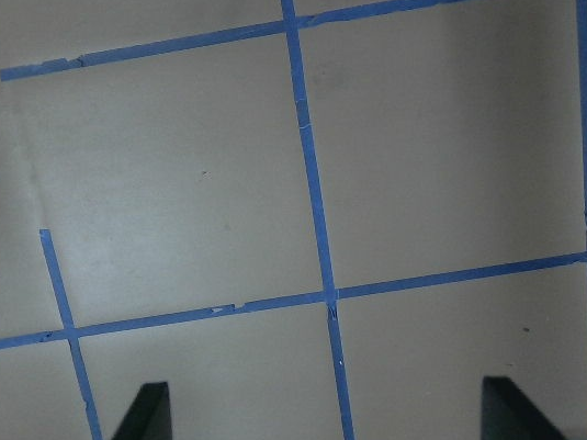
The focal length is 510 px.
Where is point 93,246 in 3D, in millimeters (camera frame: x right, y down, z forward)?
(-180, 24, 458)

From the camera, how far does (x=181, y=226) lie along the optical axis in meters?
0.45

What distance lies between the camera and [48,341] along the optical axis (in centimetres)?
48.0

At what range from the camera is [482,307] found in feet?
1.55

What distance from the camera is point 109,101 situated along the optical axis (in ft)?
1.41

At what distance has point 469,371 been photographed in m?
0.49

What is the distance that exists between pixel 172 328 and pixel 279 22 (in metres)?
0.29

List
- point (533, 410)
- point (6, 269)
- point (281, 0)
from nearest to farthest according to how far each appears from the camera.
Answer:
point (533, 410) < point (281, 0) < point (6, 269)

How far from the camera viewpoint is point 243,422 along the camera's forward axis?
50.1 cm

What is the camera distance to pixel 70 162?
44.1 centimetres

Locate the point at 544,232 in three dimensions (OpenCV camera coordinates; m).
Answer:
(0.223, 0.011, 0.457)

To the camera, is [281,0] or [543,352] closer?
[281,0]

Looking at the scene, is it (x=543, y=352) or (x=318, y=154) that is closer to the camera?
(x=318, y=154)

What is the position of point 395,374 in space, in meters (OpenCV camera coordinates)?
(0.097, 0.146, 0.489)

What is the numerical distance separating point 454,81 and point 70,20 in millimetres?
323

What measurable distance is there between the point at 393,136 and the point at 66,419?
1.352ft

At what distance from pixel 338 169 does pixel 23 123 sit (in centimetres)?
27.4

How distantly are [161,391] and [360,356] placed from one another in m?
0.37

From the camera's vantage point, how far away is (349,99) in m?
0.43

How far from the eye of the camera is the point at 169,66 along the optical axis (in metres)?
0.42

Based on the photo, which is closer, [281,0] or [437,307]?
[281,0]

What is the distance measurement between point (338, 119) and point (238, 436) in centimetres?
31.9

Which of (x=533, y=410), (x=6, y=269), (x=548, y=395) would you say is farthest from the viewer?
(x=548, y=395)
